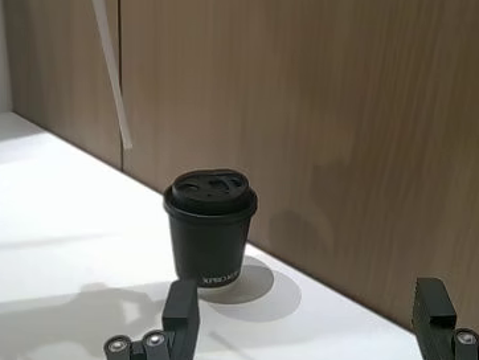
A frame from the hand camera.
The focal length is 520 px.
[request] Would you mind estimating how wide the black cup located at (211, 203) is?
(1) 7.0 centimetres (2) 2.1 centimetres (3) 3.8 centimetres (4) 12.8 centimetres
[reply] 1
